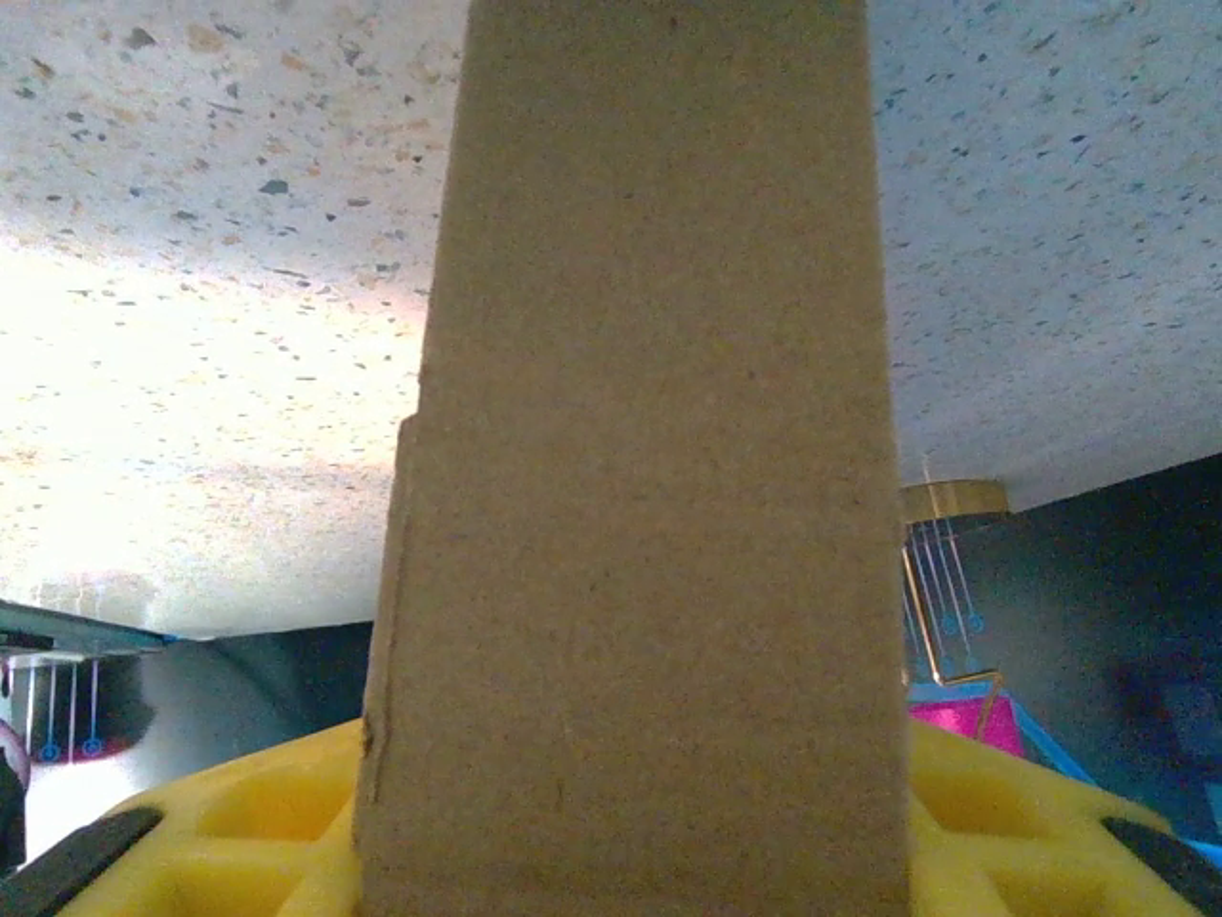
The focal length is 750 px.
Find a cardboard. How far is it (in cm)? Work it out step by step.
Position in the image: (634, 702)
Edges: (401, 458), (894, 458)
Apparent size = 894 - 401 = 493 px
Real size: about 4.1 cm
Distance = focal length * real size / apparent size = 750 * 4.1 / 493 = 6.2 cm
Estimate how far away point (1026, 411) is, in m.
0.30
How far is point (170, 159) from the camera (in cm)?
10.1
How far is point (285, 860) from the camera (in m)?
0.06
